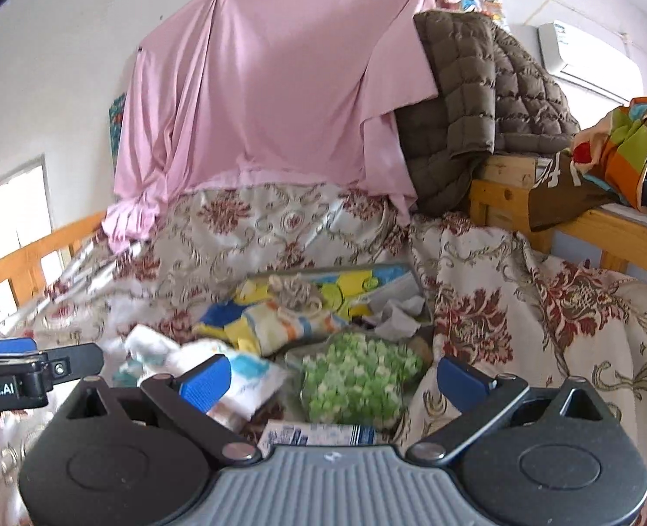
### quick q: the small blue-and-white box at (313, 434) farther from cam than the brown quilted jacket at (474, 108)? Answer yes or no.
No

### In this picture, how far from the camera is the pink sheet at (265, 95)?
It's roughly 108.0 centimetres from the lens.

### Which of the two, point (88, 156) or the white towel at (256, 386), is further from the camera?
Point (88, 156) is farther.

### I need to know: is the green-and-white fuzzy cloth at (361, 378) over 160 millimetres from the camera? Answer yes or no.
Yes

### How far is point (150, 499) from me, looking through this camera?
The depth is 3.5 centimetres.

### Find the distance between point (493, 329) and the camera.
Around 40.3 centimetres.

